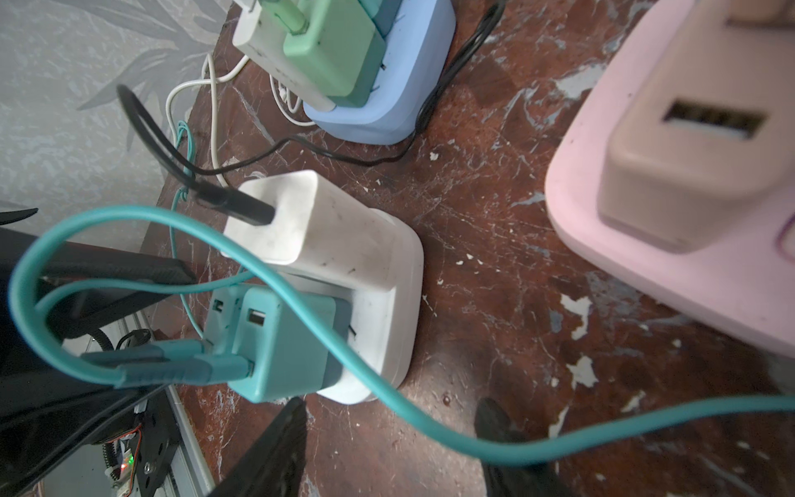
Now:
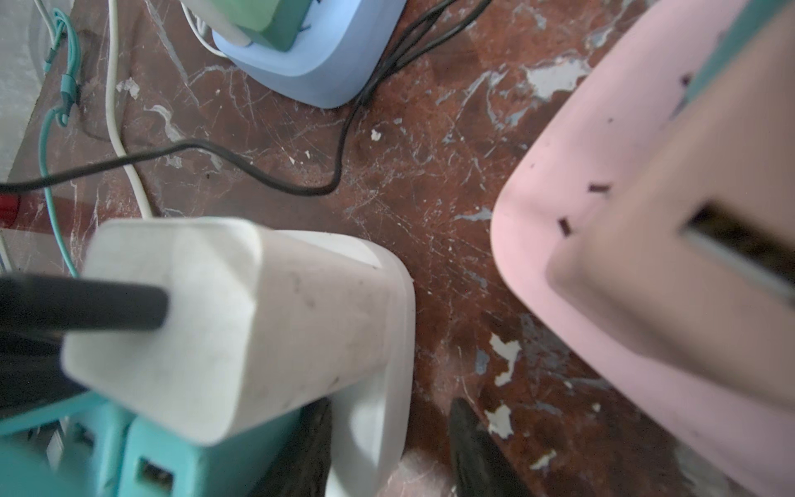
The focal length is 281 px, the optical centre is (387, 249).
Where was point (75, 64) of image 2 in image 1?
[192, 155]
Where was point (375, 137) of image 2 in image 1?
[434, 157]
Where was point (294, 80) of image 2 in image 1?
[368, 127]
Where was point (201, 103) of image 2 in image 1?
[289, 163]
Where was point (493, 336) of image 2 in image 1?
[563, 296]
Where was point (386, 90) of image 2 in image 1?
[438, 121]
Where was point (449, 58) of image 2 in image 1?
[488, 87]
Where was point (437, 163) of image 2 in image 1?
[490, 166]
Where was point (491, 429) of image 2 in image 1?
[575, 381]
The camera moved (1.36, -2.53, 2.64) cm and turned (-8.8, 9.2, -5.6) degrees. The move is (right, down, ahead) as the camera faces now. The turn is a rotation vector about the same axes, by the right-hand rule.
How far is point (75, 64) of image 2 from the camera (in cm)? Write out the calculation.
Same point in image 1: (192, 155)
Lens distortion: small, but non-square pixels can throw off triangulation
Estimated depth ≈ 30.4 cm
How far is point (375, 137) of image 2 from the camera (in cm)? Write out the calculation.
Same point in image 1: (434, 157)
Lens distortion: small
Corrected for the turn = (434, 157) rotated by (8.8, -9.2, 5.6) degrees = (401, 112)
Disparity in x = 401 - 375 = 26 px
Pixels from centre = 401 - 387 = 14 px
Depth = (focal length * move right - pixels from centre * move ahead) / disparity = (281 * 1.36 - 14 * 2.64) / 26 = (382.16 - 36.96) / 26 = 345.2 / 26 = 13.3 cm
